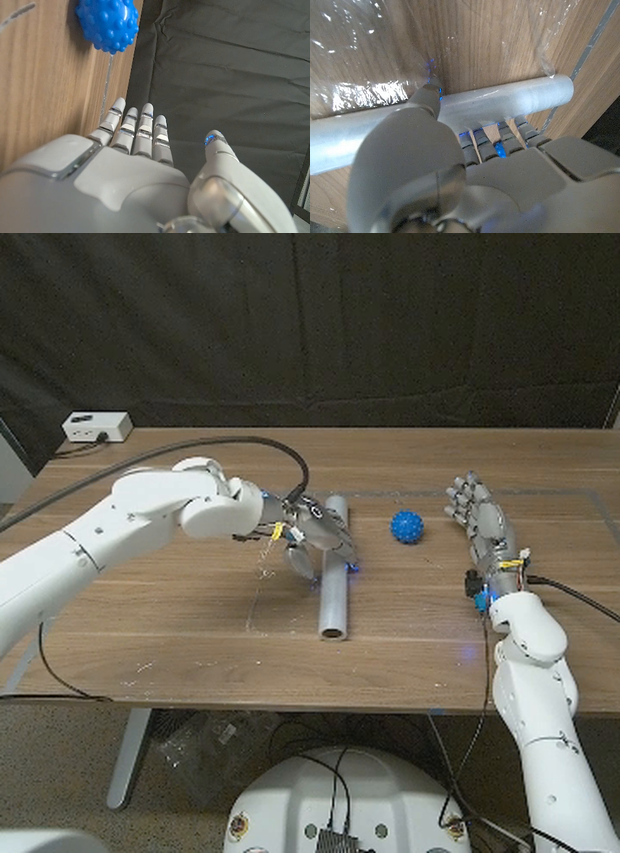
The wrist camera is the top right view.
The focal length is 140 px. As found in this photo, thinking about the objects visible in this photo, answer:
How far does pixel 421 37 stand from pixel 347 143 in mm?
102

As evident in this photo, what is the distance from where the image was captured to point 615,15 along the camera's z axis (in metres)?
0.192

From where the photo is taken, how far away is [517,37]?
6.45 inches

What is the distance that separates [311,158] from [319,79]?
0.196 ft

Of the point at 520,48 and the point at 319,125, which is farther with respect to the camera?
the point at 520,48

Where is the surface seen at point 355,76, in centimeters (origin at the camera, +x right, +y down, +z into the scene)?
(-9.7, -3.3, 13.4)

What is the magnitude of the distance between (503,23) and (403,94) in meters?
0.126

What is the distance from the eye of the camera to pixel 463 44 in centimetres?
14.9

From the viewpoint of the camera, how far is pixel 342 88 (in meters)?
0.137

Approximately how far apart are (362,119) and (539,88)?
19.7cm

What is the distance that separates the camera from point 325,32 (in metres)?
0.111

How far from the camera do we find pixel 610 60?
250 mm

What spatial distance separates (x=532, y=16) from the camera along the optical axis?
6.09 inches

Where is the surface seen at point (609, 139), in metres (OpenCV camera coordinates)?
(0.459, 0.067, 0.433)

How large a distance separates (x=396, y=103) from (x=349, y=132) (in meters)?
0.053

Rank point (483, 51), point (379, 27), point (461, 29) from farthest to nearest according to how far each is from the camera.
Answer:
point (483, 51) > point (461, 29) > point (379, 27)

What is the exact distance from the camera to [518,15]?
149 millimetres

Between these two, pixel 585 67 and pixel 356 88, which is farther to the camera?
pixel 585 67

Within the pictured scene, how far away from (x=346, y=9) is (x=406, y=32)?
0.038m

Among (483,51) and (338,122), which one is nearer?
(338,122)

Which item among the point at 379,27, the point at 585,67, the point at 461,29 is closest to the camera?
the point at 379,27

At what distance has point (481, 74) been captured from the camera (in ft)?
0.584

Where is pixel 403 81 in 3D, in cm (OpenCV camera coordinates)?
(-6.2, -3.2, 15.2)
